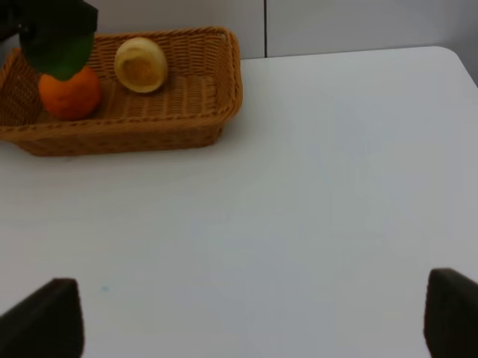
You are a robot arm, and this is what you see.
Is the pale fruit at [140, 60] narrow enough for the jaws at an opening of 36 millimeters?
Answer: No
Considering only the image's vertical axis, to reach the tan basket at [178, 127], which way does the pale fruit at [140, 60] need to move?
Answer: down
